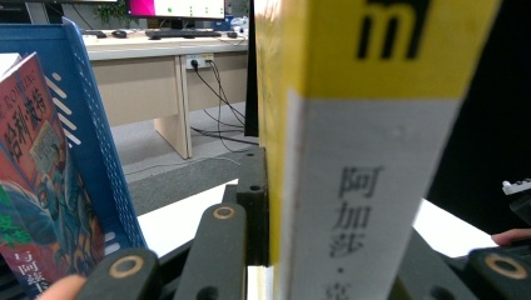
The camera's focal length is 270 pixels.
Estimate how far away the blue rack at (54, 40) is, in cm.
25.8
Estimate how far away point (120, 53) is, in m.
1.306
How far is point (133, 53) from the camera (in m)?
1.340
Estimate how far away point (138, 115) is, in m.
1.519
